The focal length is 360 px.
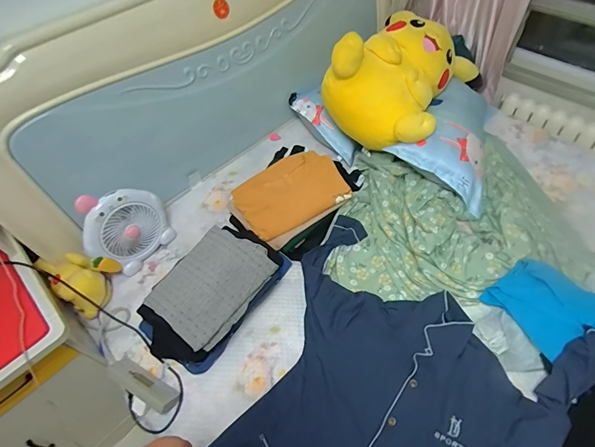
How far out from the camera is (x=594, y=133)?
1564 millimetres

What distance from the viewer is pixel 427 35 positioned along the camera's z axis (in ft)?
4.383

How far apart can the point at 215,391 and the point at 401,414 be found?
1.698 ft

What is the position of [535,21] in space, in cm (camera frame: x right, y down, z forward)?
(119.5, -101.3, 170.9)

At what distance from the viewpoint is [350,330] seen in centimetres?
105.2

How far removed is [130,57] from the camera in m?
1.059

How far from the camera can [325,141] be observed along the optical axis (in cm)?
154.9

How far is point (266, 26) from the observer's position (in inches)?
52.06

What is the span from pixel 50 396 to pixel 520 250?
1.451 meters

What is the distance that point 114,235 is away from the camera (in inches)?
47.70

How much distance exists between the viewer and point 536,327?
1.002 m

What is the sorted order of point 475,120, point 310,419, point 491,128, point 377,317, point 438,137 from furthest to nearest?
1. point 491,128
2. point 475,120
3. point 438,137
4. point 377,317
5. point 310,419

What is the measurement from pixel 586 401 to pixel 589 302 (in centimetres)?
26.0

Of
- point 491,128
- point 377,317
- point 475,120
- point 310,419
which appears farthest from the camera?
point 491,128

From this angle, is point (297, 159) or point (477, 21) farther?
point (477, 21)

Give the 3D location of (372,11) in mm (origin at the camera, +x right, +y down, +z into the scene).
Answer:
(356, -1000, 1655)

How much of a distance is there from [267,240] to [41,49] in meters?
0.785

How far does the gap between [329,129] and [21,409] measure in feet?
4.466

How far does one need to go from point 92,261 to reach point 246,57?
2.897ft

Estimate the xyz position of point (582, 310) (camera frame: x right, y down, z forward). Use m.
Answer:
(0.801, 0.244, 0.974)

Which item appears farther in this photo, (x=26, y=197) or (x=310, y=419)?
(x=26, y=197)

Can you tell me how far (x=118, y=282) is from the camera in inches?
49.23

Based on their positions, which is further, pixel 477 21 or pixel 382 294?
pixel 477 21
